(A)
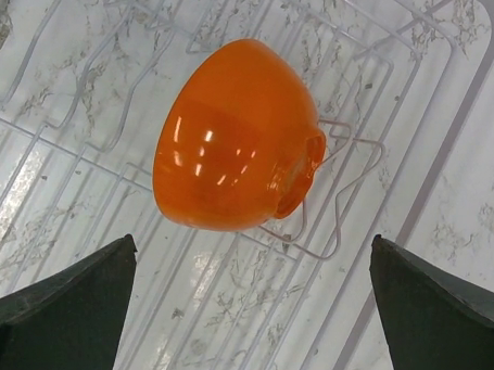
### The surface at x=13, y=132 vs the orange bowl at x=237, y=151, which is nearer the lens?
orange bowl at x=237, y=151

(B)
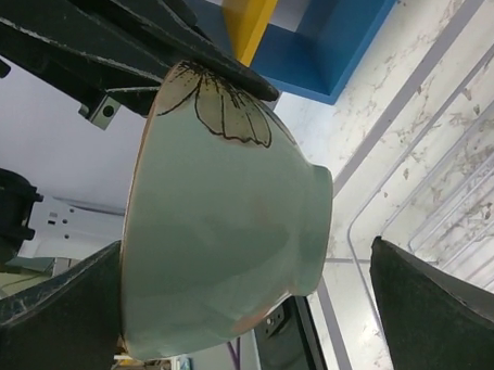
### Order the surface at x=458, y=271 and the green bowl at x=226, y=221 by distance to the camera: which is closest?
green bowl at x=226, y=221

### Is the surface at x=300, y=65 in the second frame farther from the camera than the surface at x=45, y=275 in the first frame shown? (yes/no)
yes

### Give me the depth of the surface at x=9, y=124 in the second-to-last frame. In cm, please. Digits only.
29.5

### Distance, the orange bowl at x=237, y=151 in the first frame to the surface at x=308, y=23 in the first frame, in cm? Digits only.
17.1

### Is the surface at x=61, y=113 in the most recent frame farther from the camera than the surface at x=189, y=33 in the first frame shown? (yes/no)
yes

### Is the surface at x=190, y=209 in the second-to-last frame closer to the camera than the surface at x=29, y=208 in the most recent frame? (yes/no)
yes

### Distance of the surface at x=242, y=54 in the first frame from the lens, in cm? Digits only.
21.7

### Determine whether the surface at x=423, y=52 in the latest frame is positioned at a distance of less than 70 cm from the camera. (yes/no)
yes

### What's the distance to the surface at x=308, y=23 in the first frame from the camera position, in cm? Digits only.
33.4

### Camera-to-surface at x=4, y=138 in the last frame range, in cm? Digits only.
77.2

